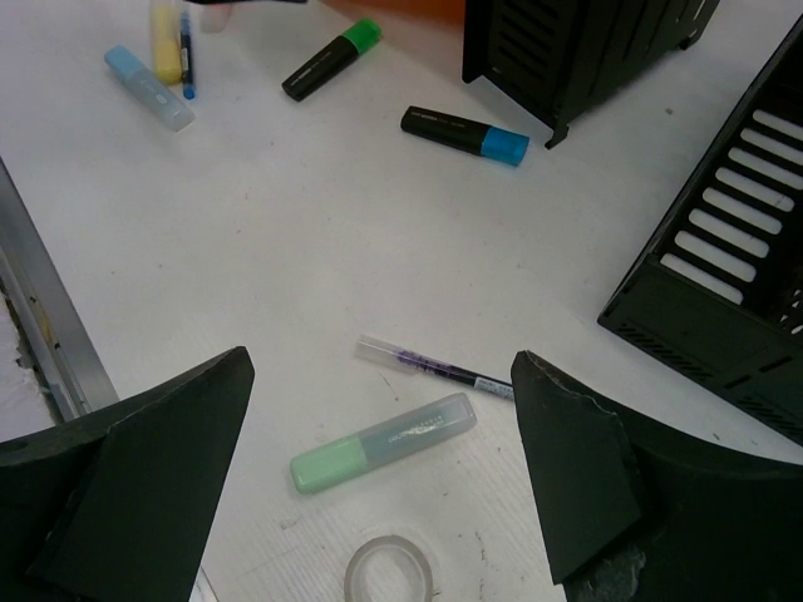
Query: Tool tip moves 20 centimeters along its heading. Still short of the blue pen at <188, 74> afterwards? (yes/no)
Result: yes
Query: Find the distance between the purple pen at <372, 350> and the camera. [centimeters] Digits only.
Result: 34.1
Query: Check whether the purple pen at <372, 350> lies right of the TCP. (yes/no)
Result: no
